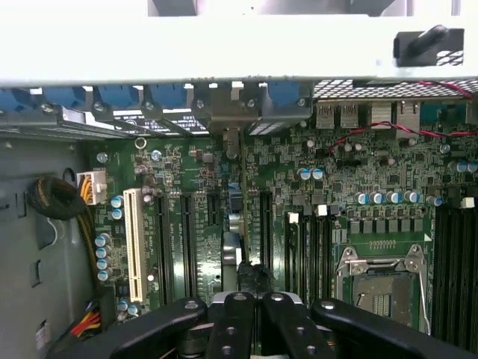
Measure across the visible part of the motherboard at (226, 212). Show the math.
True span ≈ 27.3 cm
Edges: (94, 208), (434, 220)
Span in pixels = √((434 − 94)² + (220 − 208)²) = 340 px
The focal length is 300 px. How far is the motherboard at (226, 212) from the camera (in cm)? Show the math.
Depth = focal length × true span ÷ span in pixels = 300 × 27.3 ÷ 340 = 24.1 cm
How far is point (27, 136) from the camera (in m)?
0.157
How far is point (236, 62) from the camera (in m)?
0.077
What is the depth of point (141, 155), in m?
0.227
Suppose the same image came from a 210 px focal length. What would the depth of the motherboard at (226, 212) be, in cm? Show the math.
Depth = focal length × true span ÷ span in pixels = 210 × 27.3 ÷ 340 = 16.9 cm
